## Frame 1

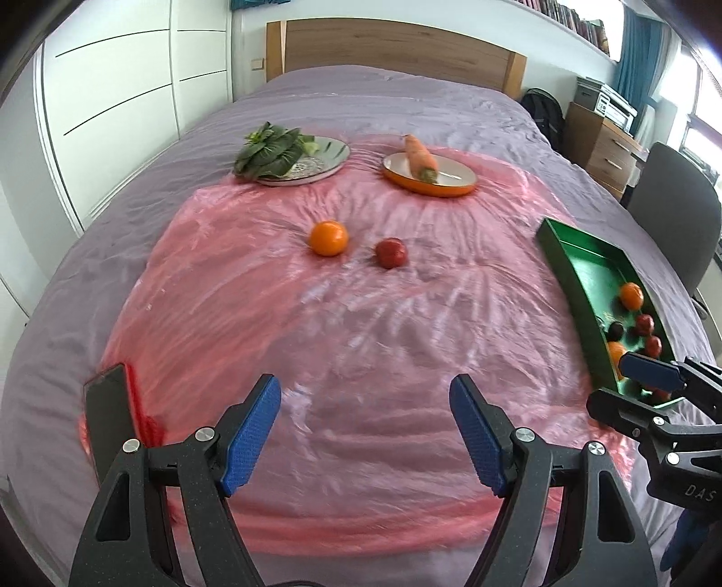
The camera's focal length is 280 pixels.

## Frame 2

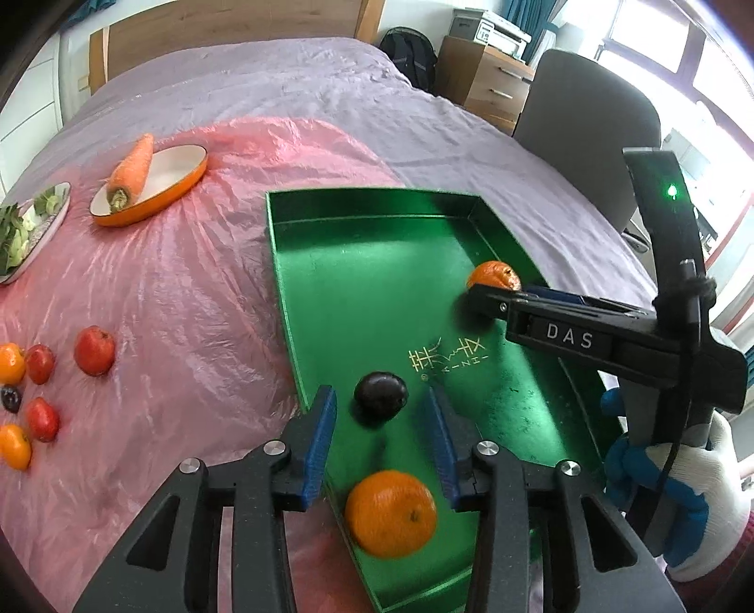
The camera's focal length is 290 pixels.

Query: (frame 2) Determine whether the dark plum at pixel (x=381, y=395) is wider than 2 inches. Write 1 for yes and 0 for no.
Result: 0
